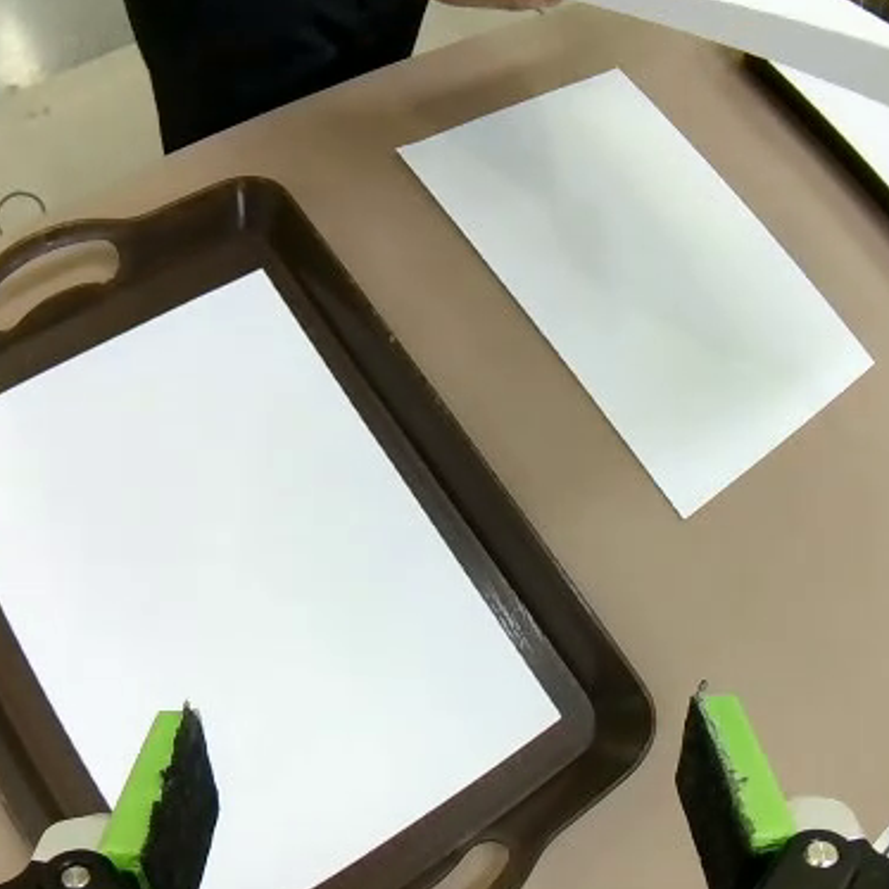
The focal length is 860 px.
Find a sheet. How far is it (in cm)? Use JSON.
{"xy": [196, 531], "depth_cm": 42.1}
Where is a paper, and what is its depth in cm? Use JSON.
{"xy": [681, 317], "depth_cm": 53.0}
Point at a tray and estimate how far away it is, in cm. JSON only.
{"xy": [238, 229], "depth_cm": 48.6}
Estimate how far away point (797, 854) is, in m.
0.093
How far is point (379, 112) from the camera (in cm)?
54.7
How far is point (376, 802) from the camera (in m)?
0.390
